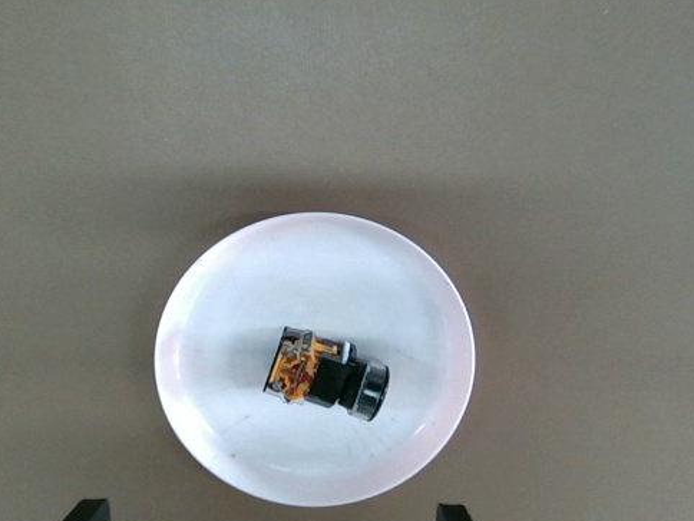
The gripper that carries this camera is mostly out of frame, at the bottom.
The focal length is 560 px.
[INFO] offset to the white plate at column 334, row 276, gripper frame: Right by 0.9 in, then up by 2.5 in, then forward by 6.4 in
